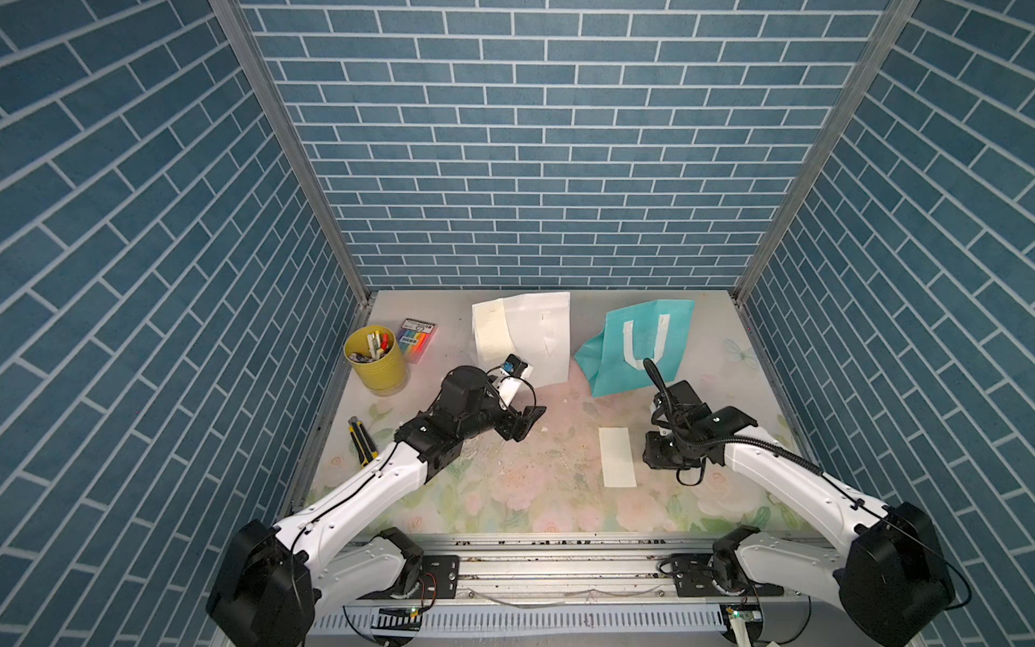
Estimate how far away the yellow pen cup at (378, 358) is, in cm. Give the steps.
Real size ≈ 18.9 cm
Edges: (355, 327), (402, 390)
Size in the image = √((402 - 355)² + (390 - 327)²) = 79 px
Focal length ≈ 400 px
Depth = focal length · real size / size in the image = 400 · 18.9 / 79 = 95.7 cm
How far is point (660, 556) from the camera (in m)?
0.786
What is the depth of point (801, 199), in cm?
99.3
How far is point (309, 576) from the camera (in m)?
0.404
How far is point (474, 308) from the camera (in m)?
0.855
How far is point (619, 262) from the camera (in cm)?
117.8
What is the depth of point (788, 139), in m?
0.908
